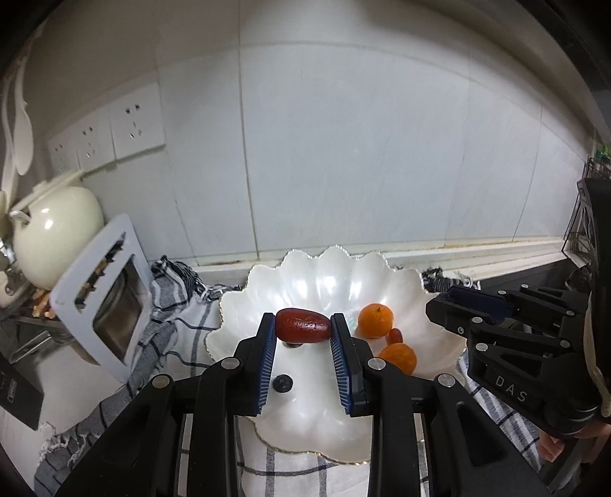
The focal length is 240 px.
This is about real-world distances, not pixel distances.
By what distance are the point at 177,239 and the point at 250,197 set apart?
137 millimetres

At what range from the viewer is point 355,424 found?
0.19 meters

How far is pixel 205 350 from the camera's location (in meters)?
0.28

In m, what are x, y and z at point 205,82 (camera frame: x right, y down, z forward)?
(-0.117, -0.213, 0.206)

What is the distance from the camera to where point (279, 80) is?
8.61 inches

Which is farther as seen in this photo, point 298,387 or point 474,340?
point 298,387

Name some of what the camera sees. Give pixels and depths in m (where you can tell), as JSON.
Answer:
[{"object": "dark red date", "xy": [303, 325], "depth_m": 0.115}, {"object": "white scalloped bowl", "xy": [325, 275], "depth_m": 0.343}, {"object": "metal pot", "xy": [121, 320], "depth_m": 0.251}, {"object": "cream teapot", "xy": [54, 229]}, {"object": "checked cloth", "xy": [168, 306], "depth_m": 0.297}]

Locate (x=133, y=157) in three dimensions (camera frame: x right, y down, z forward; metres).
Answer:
(-0.236, -0.142, 0.242)

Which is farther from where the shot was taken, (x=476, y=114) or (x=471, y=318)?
(x=476, y=114)

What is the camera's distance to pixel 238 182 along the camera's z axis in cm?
29.2

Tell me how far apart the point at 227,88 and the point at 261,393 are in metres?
0.30

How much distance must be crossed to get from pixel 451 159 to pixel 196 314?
1.525ft

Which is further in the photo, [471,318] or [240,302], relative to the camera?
[240,302]

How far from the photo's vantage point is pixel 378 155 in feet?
0.94

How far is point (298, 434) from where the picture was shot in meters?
0.17

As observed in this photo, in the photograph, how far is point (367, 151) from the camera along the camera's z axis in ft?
0.93

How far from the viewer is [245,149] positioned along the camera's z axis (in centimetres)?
26.7

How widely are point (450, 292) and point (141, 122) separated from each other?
39.0 cm
